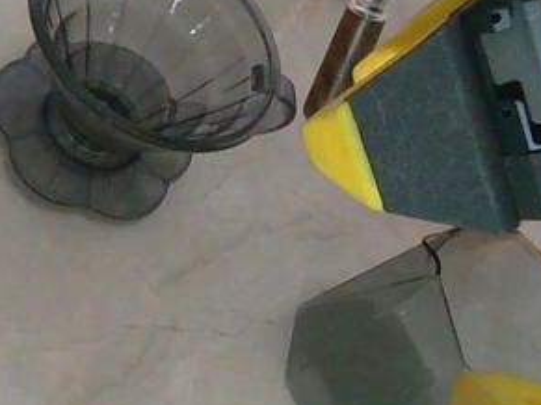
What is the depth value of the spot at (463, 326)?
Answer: Estimated at 27.3cm.
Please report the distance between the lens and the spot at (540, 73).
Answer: The depth is 19.4cm.
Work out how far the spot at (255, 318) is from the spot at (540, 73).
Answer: Around 18.7cm.
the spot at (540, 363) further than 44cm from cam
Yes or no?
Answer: no
